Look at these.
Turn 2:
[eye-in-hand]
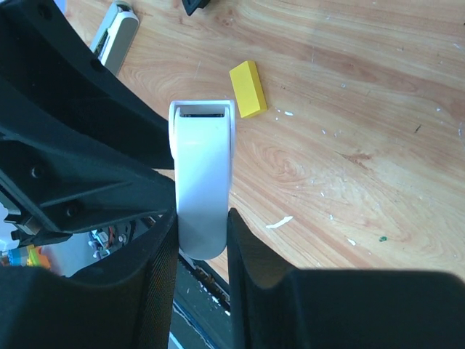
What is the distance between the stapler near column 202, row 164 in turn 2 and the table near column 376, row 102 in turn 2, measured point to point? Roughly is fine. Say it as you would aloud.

Seven inches

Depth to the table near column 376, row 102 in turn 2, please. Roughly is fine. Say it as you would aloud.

Ten inches

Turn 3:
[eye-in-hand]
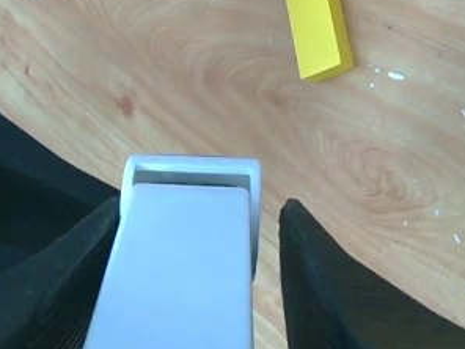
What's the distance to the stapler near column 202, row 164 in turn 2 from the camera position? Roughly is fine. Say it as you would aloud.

Five inches

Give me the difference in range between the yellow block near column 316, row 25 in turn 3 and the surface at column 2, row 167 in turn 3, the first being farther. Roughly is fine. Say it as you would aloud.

Seven inches

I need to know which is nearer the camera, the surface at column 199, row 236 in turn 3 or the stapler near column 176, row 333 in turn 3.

The stapler near column 176, row 333 in turn 3

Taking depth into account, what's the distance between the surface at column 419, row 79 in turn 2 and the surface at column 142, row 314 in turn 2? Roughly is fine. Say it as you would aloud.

Nine inches

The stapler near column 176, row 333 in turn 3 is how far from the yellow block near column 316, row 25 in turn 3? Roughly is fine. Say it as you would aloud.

Ten inches

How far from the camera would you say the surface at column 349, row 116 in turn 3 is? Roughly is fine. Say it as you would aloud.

Thirteen inches

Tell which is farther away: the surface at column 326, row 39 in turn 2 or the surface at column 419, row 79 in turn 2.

The surface at column 326, row 39 in turn 2

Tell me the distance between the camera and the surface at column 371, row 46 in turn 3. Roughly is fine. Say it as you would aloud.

Thirteen inches

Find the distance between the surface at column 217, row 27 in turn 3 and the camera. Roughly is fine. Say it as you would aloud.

Sixteen inches

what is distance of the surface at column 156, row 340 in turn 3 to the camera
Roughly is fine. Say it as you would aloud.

Three inches

